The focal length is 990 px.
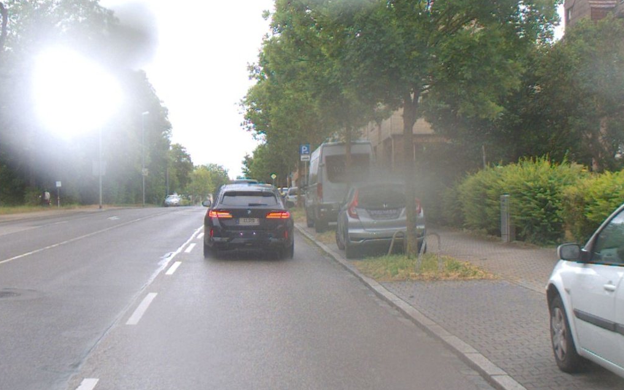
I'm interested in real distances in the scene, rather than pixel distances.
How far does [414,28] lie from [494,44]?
1390 millimetres

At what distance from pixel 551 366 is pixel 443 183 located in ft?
67.6

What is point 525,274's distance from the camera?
15.4 meters

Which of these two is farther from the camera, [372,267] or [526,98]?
[526,98]

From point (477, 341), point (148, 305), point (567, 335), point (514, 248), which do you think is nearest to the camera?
point (567, 335)

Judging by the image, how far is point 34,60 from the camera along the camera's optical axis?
6185 centimetres

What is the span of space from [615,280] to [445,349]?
8.96ft

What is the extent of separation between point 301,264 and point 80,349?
10.2 m

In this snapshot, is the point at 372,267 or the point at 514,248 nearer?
the point at 372,267

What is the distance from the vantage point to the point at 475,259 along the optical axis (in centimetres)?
1848

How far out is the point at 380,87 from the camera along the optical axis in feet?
59.2

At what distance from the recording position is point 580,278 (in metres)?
7.81

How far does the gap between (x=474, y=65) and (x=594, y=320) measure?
10.0 meters

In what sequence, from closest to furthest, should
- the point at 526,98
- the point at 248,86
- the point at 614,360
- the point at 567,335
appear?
the point at 614,360, the point at 567,335, the point at 526,98, the point at 248,86

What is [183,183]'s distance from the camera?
19513mm

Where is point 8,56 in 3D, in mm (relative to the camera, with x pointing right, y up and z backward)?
(-20455, 8899, -65617)

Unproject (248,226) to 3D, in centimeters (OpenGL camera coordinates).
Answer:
(-126, -60, -1957)

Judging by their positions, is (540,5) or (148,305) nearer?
(148,305)

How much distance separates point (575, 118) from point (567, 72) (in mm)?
1426

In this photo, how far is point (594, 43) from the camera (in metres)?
27.2

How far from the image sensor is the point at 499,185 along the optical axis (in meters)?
23.5

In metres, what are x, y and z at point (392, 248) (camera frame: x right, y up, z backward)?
(1.57, -1.00, -19.65)

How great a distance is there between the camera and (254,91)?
55.5 metres
